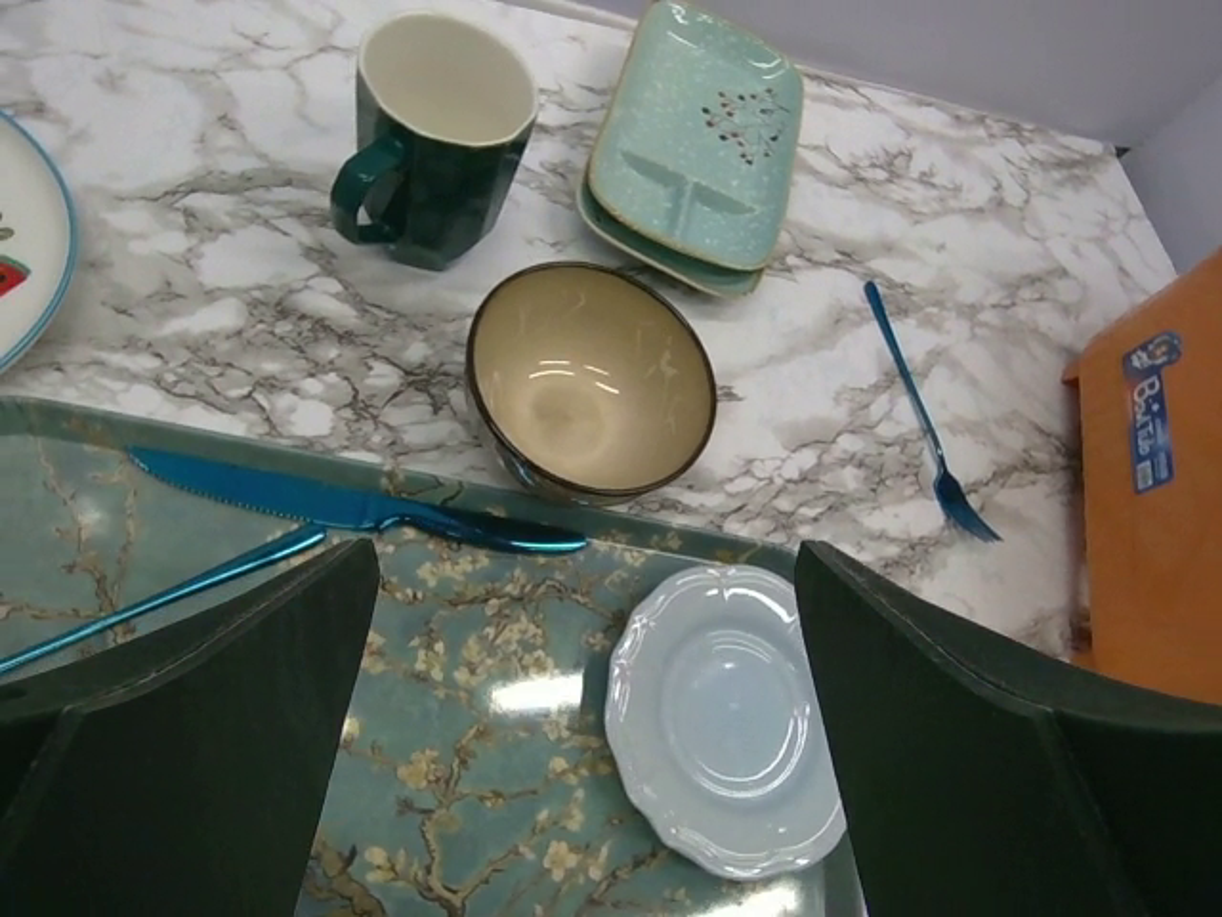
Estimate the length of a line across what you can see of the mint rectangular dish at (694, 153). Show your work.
Actual size ≈ 13.3 cm
Opposite edges: (614, 103), (792, 167)
Apparent size = √((792 − 614)² + (167 − 103)²) = 189 px
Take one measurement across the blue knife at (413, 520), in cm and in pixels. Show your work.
Actual size ≈ 20.2 cm
Opposite edges: (144, 468), (573, 551)
Apparent size = √((573 − 144)² + (551 − 468)²) = 437 px
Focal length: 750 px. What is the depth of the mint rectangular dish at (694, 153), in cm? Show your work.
Depth = focal length × actual size / apparent size = 750 × 13.3 / 189 = 52.8 cm
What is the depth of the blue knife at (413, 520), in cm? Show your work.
Depth = focal length × actual size / apparent size = 750 × 20.2 / 437 = 34.7 cm
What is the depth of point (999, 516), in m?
0.520
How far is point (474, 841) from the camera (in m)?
0.320
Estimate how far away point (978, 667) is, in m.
0.084
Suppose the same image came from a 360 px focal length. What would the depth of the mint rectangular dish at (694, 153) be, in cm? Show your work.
Depth = focal length × actual size / apparent size = 360 × 13.3 / 189 = 25.3 cm
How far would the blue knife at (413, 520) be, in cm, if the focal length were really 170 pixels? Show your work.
Depth = focal length × actual size / apparent size = 170 × 20.2 / 437 = 7.9 cm
